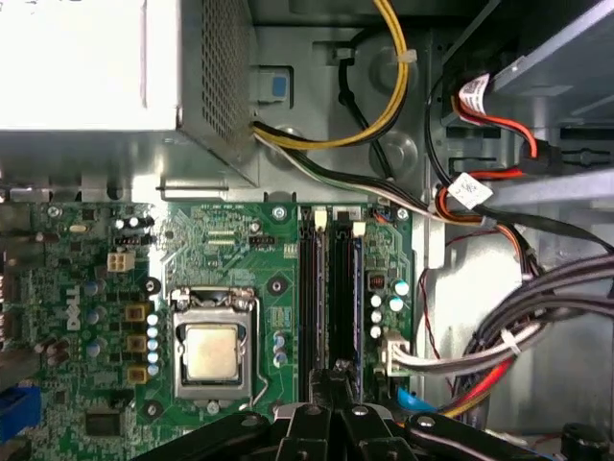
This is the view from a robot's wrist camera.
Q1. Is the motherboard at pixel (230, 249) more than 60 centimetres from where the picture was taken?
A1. no

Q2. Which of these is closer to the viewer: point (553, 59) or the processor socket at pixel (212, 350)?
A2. It's point (553, 59).

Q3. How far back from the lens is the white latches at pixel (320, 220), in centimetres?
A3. It's roughly 21.3 centimetres from the lens.

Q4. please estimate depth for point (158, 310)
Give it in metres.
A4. Approximately 0.226 metres.

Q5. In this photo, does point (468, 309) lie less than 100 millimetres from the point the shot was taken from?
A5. no

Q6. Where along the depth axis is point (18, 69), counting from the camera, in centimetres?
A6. Point (18, 69) sits about 8.2 centimetres away.

